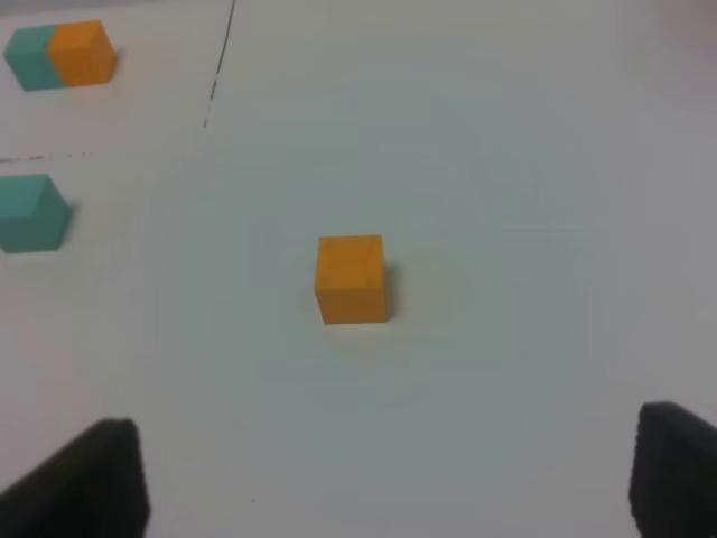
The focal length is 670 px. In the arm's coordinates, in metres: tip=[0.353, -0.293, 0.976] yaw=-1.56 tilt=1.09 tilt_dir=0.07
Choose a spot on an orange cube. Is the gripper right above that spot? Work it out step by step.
Orange cube: pixel (350, 279)
Spot straight below the gripper: below the picture
Error right in the picture ≈ -0.028 m
Error up in the picture ≈ 0.201 m
Picture right, in the arm's axes = (cos(yaw), sin(yaw)) = (cos(-1.56), sin(-1.56)) = (0.011, -1.000)
Picture up, in the arm's axes = (-sin(yaw), cos(yaw)) = (1.000, 0.011)
Move = error right × picture right + error up × picture up = -0.028 × (0.011, -1.000) + 0.201 × (1.000, 0.011) = (0.201, 0.030) m
Target = tip + move = (0.353, -0.293) + (0.201, 0.030) = (0.554, -0.263) m
Length of the move = √(0.201² + 0.030²) = 0.203 m
Lined up (within 0.02 m)? 0.203 ≥ 0.02, so no
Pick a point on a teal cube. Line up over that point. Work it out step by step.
Teal cube: pixel (33, 214)
Spot straight below the gripper: below the picture
Error right in the picture ≈ -0.245 m
Error up in the picture ≈ 0.274 m
Picture right, in the arm's axes = (cos(yaw), sin(yaw)) = (cos(-1.56), sin(-1.56)) = (0.011, -1.000)
Picture up, in the arm's axes = (-sin(yaw), cos(yaw)) = (1.000, 0.011)
Move = error right × picture right + error up × picture up = -0.245 × (0.011, -1.000) + 0.274 × (1.000, 0.011) = (0.271, 0.248) m
Target = tip + move = (0.353, -0.293) + (0.271, 0.248) = (0.624, -0.045) m
Length of the move = √(0.271² + 0.248²) = 0.367 m
Lined up to begin with (within 0.02 m)? 0.367 ≥ 0.02, so no
